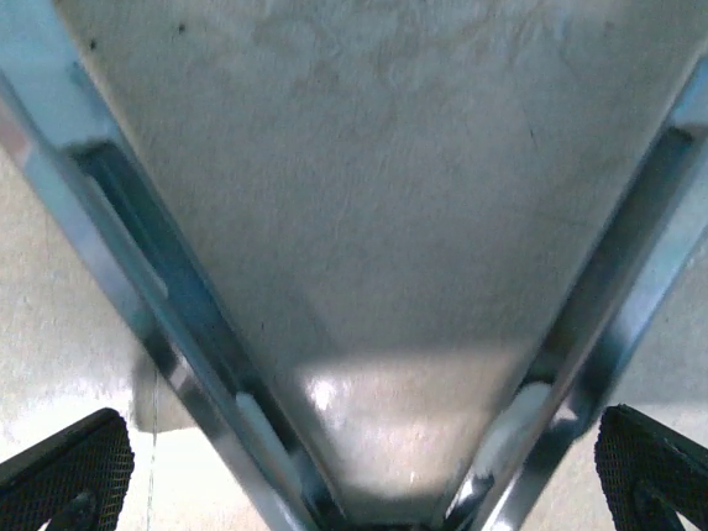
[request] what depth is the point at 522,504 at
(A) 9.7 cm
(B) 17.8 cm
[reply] (A) 9.7 cm
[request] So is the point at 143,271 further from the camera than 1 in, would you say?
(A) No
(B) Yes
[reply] (B) Yes
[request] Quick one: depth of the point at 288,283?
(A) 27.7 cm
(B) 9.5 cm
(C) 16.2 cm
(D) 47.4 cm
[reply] (B) 9.5 cm
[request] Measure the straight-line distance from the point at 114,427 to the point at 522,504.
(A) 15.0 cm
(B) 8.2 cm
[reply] (B) 8.2 cm
